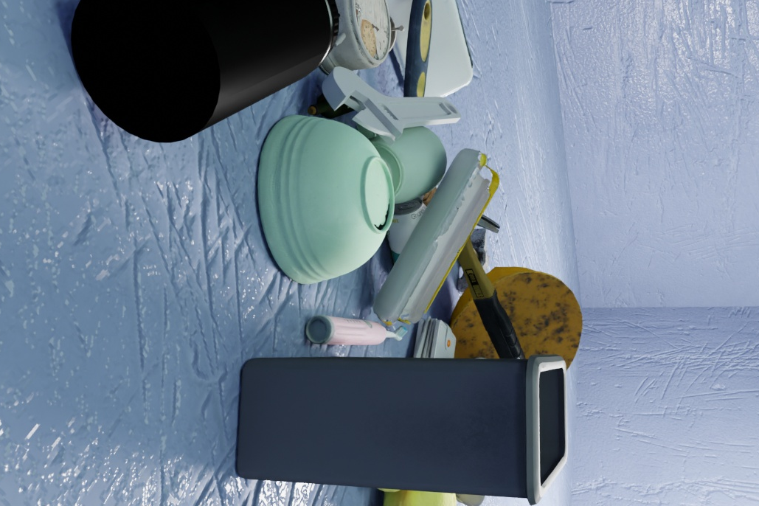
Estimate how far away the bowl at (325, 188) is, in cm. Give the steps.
Opposite edges: (312, 116), (312, 283)
Real span across the line of sight ≈ 14.6 cm
Apparent span = 283 - 116 = 167 px
Focal length ≈ 680 px
Distance = focal length * real span / apparent span = 680 * 14.6 / 167 = 59.4 cm
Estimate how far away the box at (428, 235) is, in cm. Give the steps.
Opposite edges: (485, 155), (389, 323)
Real span across the line of sight ≈ 21.6 cm
Apparent span = sqrt((485 - 389)^2 + (323 - 155)^2) = 193 px
Distance = focal length * real span / apparent span = 680 * 21.6 / 193 = 76.1 cm
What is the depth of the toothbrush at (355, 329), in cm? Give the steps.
Opposite edges: (305, 329), (403, 336)
Real span across the line of sight ≈ 10.2 cm
Apparent span = sqrt((403 - 305)^2 + (336 - 329)^2) = 98 px
Distance = focal length * real span / apparent span = 680 * 10.2 / 98 = 70.8 cm
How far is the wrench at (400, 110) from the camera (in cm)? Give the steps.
Opposite edges: (324, 80), (458, 121)
Real span across the line of sight ≈ 14.8 cm
Apparent span = sqrt((458 - 324)^2 + (121 - 80)^2) = 140 px
Distance = focal length * real span / apparent span = 680 * 14.8 / 140 = 71.9 cm
